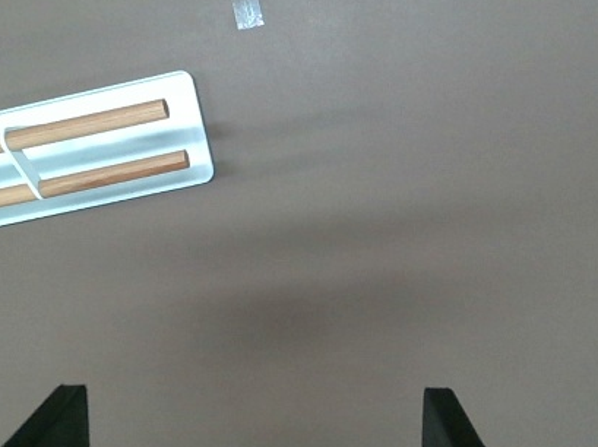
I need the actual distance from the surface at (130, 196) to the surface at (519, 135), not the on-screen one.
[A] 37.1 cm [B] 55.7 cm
[A] 37.1 cm
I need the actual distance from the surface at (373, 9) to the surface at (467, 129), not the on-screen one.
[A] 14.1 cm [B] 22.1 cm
[A] 14.1 cm
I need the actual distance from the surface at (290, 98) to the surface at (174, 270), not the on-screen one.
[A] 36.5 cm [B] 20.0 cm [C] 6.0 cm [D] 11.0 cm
[B] 20.0 cm
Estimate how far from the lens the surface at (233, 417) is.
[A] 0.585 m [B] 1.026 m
[A] 0.585 m
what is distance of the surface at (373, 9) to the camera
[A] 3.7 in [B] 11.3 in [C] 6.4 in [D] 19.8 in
[D] 19.8 in
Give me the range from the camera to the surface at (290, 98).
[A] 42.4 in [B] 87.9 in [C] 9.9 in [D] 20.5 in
[D] 20.5 in
